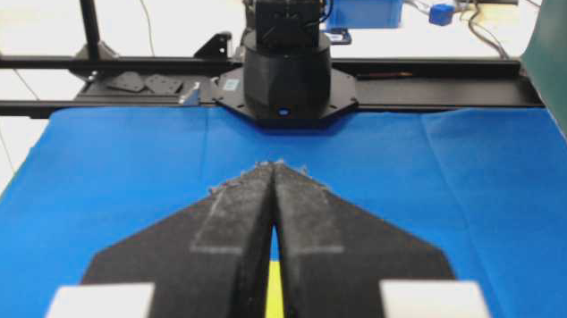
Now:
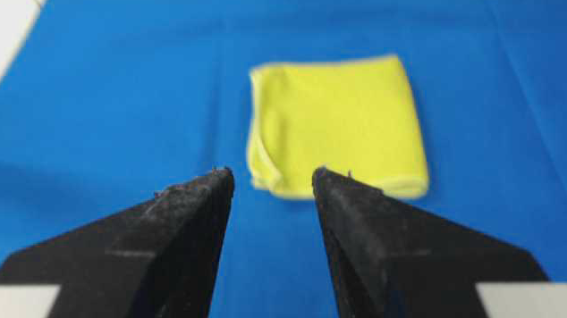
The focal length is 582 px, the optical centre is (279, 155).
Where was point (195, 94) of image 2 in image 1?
hidden
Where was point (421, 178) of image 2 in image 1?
out of view
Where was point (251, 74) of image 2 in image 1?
hidden
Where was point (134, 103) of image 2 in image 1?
hidden
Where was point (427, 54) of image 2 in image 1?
hidden
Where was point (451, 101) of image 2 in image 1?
hidden
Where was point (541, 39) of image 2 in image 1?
[512, 252]
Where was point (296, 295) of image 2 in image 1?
out of view
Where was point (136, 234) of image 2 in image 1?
on the gripper
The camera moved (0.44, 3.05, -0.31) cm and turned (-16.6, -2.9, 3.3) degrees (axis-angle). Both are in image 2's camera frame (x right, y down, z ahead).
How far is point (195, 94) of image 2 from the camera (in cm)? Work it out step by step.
Same point in image 1: hidden, so can't triangulate
Depth by eye ≈ 56.1 cm
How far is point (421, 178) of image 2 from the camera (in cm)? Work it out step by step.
Same point in image 1: out of view, so can't triangulate
Depth by eye ≈ 44.4 cm
